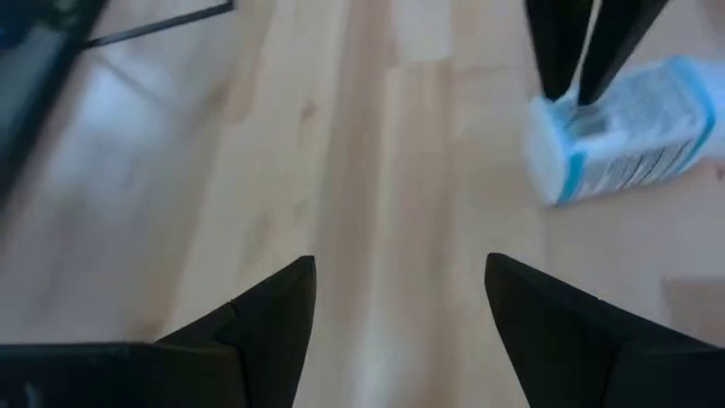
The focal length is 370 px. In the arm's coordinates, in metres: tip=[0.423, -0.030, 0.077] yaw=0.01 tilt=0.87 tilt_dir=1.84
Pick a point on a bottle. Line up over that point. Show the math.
Bottle: pixel (615, 145)
Spot straight below the gripper: (436, 320)
Offset right in the picture: about 0.080 m
Offset up in the picture: about 0.052 m
Picture right, in the arm's axes = (cos(yaw), sin(yaw)) = (cos(0.01), sin(0.01)) = (1.000, 0.010)
Picture up, in the arm's axes = (-sin(yaw), cos(yaw)) = (-0.010, 1.000)
Move = offset right * picture right + offset up * picture up = 0.080 * (1.000, 0.010) + 0.052 * (-0.010, 1.000) = (0.079, 0.053) m
Target = tip + move = (0.423, -0.030) + (0.079, 0.053) = (0.502, 0.023) m
Length of the move = sqrt(0.079^2 + 0.053^2) = 0.095 m
Already lined up (within 0.02 m)? 0.095 >= 0.02, so no
